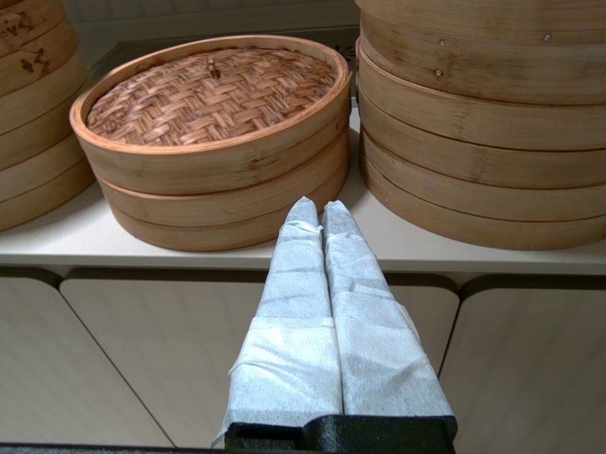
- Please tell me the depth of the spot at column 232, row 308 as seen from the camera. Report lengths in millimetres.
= 431
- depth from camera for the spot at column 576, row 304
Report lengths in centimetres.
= 37.0
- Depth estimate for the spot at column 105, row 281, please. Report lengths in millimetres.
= 422
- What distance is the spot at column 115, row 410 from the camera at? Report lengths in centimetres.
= 66.2
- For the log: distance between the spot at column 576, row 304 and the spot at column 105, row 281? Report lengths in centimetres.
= 45.5
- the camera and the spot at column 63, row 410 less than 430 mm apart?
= Nope
